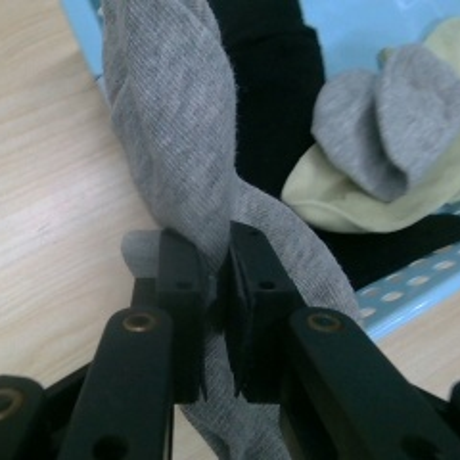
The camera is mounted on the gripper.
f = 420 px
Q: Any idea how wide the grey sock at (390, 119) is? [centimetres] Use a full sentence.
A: The estimated width of the grey sock at (390, 119) is 6.9cm.
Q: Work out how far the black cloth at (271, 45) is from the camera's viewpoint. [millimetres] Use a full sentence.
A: In camera coordinates, the black cloth at (271, 45) has a depth of 233mm.
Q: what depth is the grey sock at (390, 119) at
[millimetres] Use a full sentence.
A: In this image, the depth of the grey sock at (390, 119) is roughly 221mm.
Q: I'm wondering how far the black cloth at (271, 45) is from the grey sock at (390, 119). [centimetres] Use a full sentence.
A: The real-world distance between the grey sock at (390, 119) and the black cloth at (271, 45) is approximately 7.7cm.
